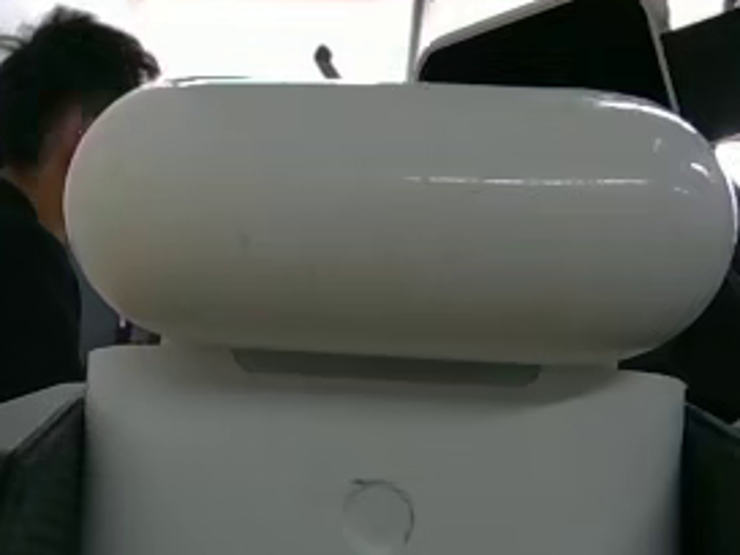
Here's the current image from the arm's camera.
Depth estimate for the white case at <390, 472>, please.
3.4 inches

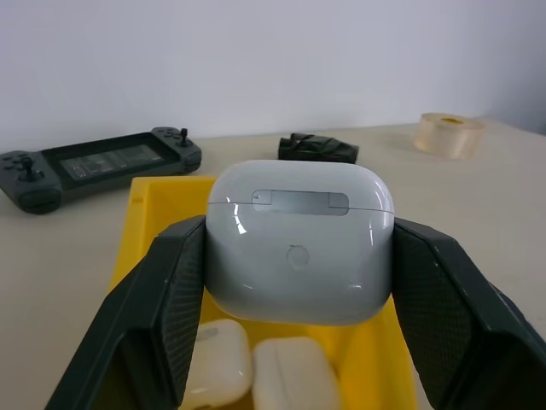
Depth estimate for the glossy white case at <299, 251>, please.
3.4 inches

